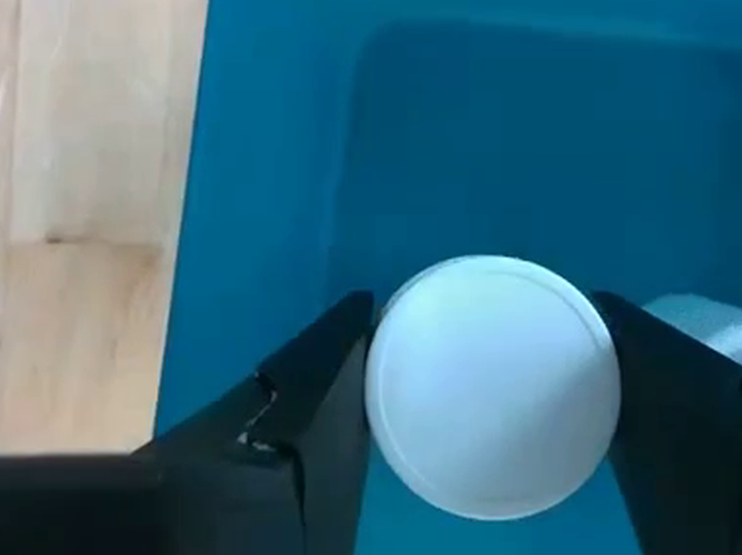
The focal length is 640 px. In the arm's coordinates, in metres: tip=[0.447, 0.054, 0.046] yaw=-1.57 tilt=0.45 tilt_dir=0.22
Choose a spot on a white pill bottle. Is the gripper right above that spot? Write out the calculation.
White pill bottle: pixel (493, 384)
Where the gripper would land: (494, 328)
Gap right in the image ≈ 0.001 m
Gap up in the image ≈ -0.006 m
Image right, in the arm's axes = (cos(yaw), sin(yaw)) = (cos(-1.57), sin(-1.57)) = (0.001, -1.000)
Image up, in the arm's axes = (-sin(yaw), cos(yaw)) = (1.000, 0.001)
Move = gap right · image right + gap up · image up = 0.001 · (0.001, -1.000) + (-0.006) · (1.000, 0.001) = (-0.006, -0.001) m
New position = tip + move = (0.447, 0.054) + (-0.006, -0.001) = (0.441, 0.053) m
Distance to move = √((-0.006)² + (-0.001)²) = 0.006 m
Lined up (within 0.02 m)? 0.006 < 0.02, so yes
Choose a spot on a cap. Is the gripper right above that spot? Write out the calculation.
Cap: pixel (392, 390)
Where the gripper would land: (494, 328)
Gap right in the image ≈ -0.013 m
Gap up in the image ≈ -0.007 m
Image right, in the arm's axes = (cos(yaw), sin(yaw)) = (cos(-1.57), sin(-1.57)) = (0.001, -1.000)
Image up, in the arm's axes = (-sin(yaw), cos(yaw)) = (1.000, 0.001)
Move = gap right · image right + gap up · image up = -0.013 · (0.001, -1.000) + (-0.007) · (1.000, 0.001) = (-0.007, 0.013) m
New position = tip + move = (0.447, 0.054) + (-0.007, 0.013) = (0.440, 0.067) m
Distance to move = √((-0.007)² + 0.013²) = 0.015 m
Lined up (within 0.02 m)? 0.015 < 0.02, so yes
